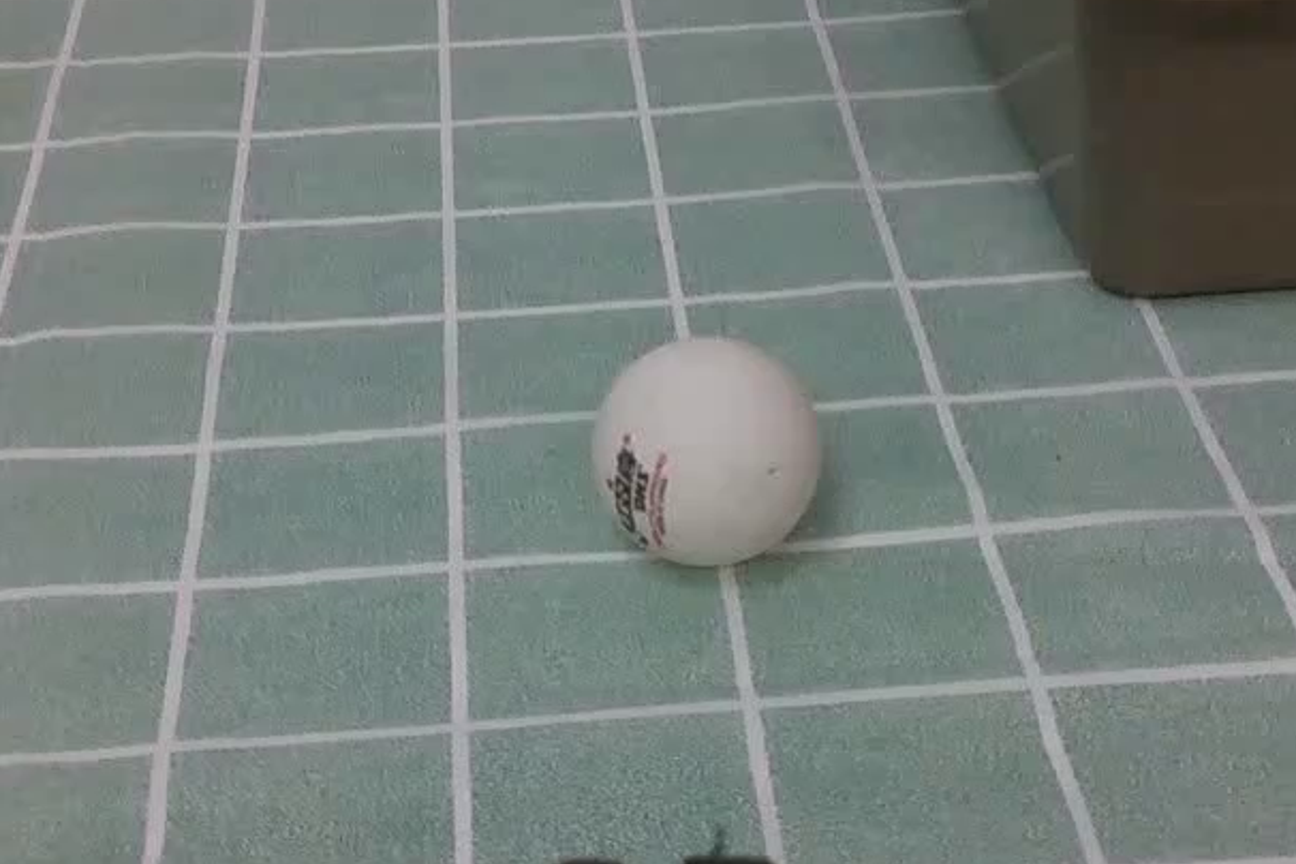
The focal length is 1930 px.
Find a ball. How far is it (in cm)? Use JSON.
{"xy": [702, 428], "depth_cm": 31.4}
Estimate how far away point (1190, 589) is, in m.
0.336
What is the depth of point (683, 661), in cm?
32.3
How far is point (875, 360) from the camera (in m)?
0.386
